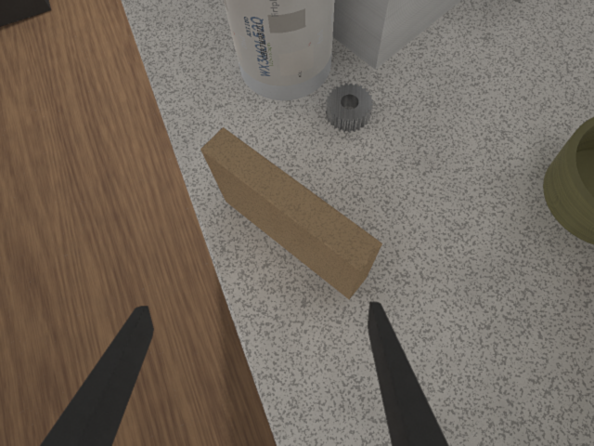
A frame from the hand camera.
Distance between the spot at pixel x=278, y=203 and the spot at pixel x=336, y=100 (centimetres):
11.2
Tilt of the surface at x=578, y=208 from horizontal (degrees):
84
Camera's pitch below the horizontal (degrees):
68
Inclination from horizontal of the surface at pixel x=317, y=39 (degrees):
90
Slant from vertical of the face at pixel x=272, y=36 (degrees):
0
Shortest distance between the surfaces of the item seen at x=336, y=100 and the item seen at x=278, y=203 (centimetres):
6.8
